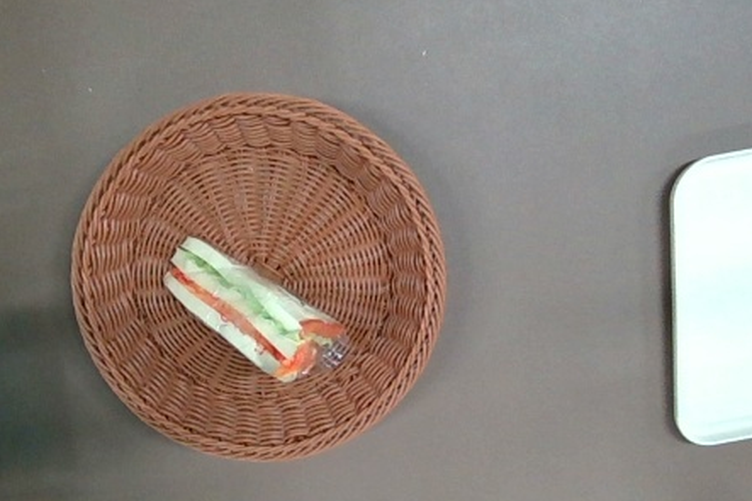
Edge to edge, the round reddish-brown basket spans 29 cm.
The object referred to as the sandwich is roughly 16 cm long.
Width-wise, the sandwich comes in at 6 cm.
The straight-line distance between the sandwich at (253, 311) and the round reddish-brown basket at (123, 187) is 14 cm.
